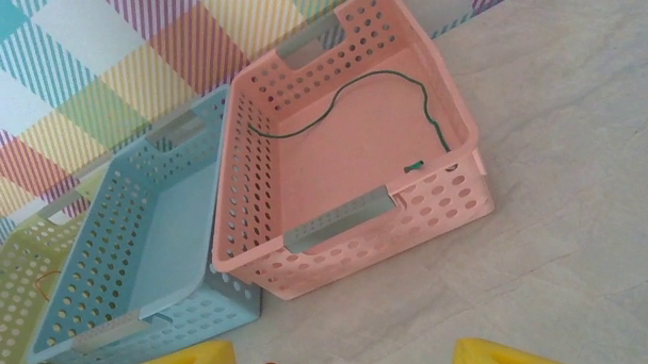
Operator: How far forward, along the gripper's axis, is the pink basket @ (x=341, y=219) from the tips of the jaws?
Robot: The fingertips would come level with the pink basket @ (x=341, y=219) after a forward move of 7 inches.
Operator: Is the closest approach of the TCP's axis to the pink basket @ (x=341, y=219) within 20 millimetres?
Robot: No.
